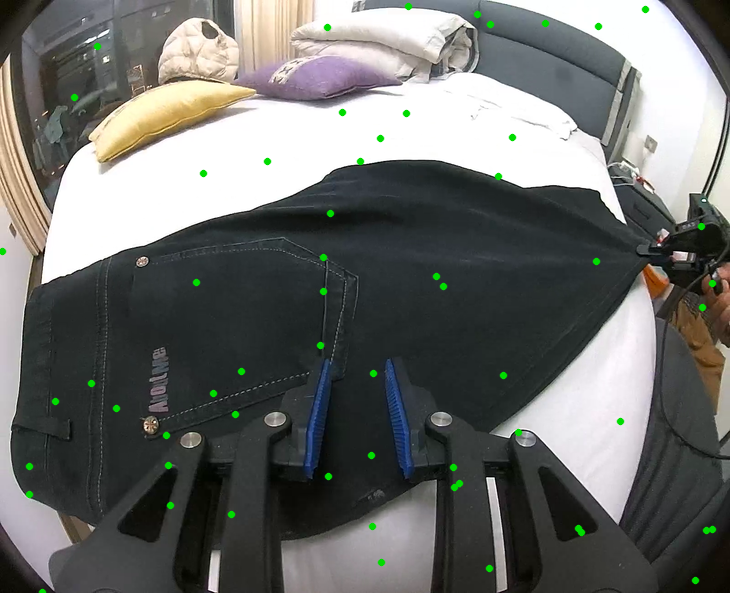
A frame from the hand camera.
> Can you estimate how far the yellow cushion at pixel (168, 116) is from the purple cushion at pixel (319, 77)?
43.2 cm
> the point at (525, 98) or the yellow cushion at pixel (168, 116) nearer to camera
The yellow cushion at pixel (168, 116)
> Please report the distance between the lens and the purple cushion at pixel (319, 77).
62.0 cm
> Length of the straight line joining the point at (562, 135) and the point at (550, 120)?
12.1 cm
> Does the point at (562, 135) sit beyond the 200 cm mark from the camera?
Nope
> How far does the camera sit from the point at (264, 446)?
6.3 cm
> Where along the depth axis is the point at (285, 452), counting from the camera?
6.6 cm
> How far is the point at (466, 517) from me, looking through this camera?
4.1 cm
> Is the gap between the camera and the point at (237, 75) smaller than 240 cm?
Yep
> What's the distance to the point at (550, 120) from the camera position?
101.3 cm
